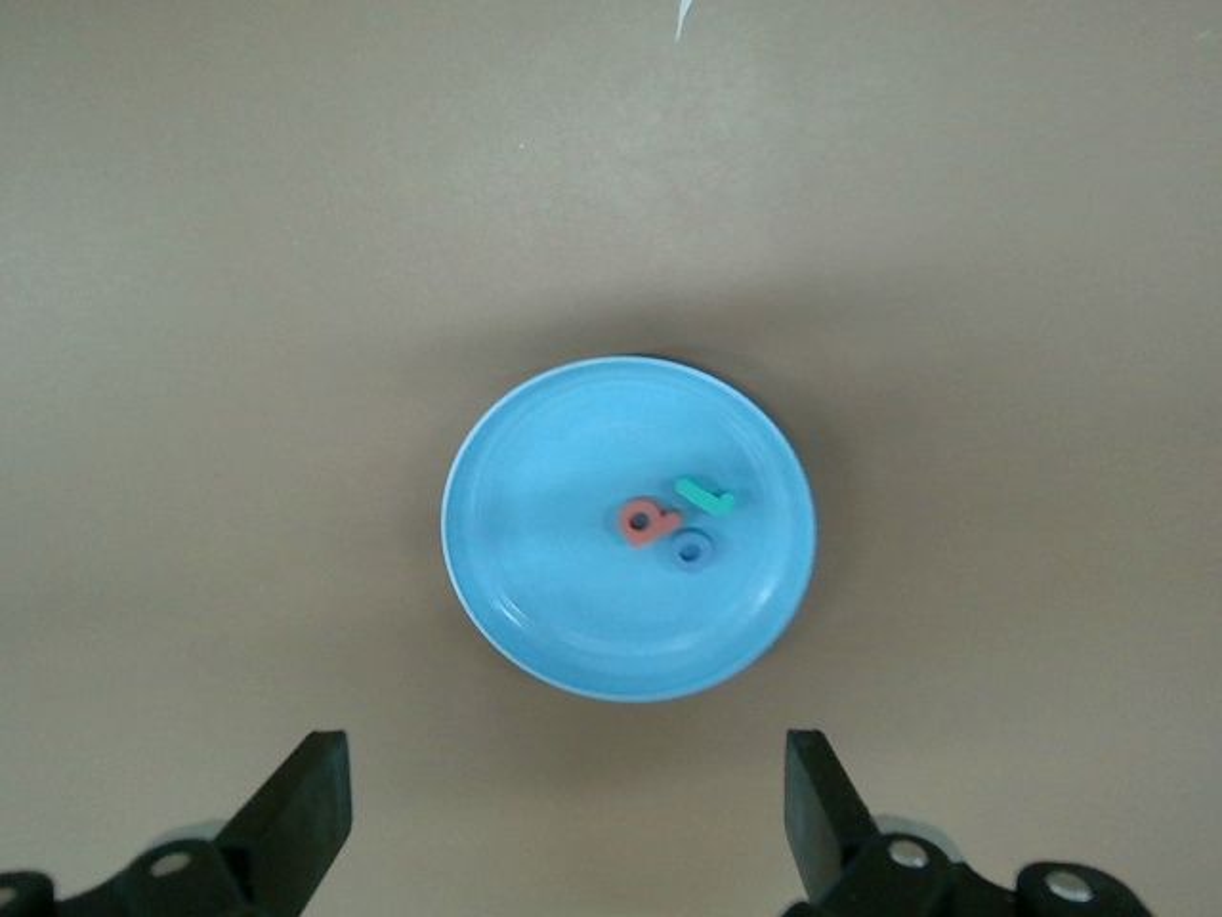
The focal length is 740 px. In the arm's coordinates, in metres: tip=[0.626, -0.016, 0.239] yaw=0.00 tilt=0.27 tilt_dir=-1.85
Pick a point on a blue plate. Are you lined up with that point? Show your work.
Blue plate: pixel (600, 616)
Where the gripper would land: (629, 430)
Offset right in the image ≈ -0.018 m
Offset up in the image ≈ -0.109 m
Image right, in the arm's axes = (cos(yaw), sin(yaw)) = (cos(0.00), sin(0.00)) = (1.000, 0.000)
Image up, in the arm's axes = (-sin(yaw), cos(yaw)) = (0.000, 1.000)
Move = offset right × image right + offset up × image up = -0.018 × (1.000, 0.000) + (-0.109) × (0.000, 1.000) = (-0.018, -0.109) m
Goal = tip + move = (0.626, -0.016) + (-0.018, -0.109) = (0.608, -0.125) m
Length of the move = √((-0.018)² + (-0.109)²) = 0.110 m
Lined up (within 0.02 m)? 0.110 ≥ 0.02, so no
